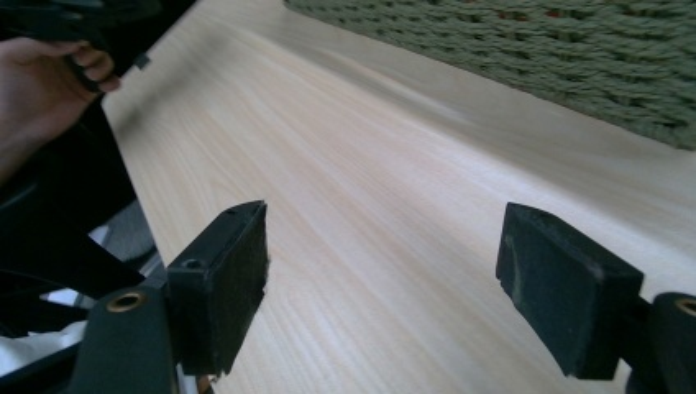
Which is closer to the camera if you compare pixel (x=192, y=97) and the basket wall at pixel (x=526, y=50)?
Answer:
The basket wall at pixel (x=526, y=50), it seems.
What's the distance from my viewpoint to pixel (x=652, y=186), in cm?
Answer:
Roughly 15.3 cm.
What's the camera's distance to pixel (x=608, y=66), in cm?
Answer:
I'd estimate 15.0 cm.
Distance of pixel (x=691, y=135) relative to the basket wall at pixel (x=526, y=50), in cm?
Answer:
Roughly 7.8 cm in a straight line.
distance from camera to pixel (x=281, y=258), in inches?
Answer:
Pixel (x=281, y=258) sits about 9.0 in away.
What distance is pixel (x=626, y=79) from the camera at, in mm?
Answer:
It's 148 mm away.
